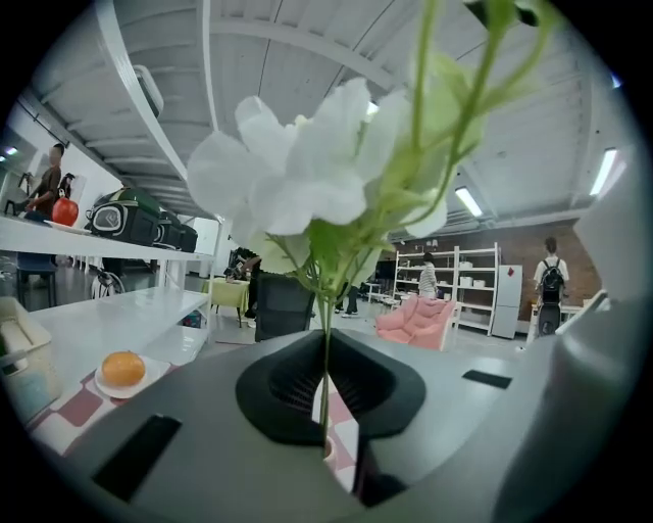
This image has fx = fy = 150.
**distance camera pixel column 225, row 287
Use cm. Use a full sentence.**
The camera sees pixel column 225, row 287 at a depth of 197 cm.

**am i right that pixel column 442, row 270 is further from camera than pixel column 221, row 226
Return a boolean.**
true

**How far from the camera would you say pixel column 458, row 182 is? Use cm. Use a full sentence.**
The range from the camera to pixel column 458, row 182 is 209 cm.

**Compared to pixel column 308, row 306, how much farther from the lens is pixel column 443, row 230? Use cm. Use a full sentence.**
Seen from the camera, pixel column 443, row 230 lies further off than pixel column 308, row 306 by about 248 cm.

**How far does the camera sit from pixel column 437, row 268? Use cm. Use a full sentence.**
Measured from the camera, pixel column 437, row 268 is 372 cm away.

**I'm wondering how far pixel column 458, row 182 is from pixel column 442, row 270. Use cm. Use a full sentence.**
The 3D distance between pixel column 442, row 270 and pixel column 458, row 182 comes to 236 cm.

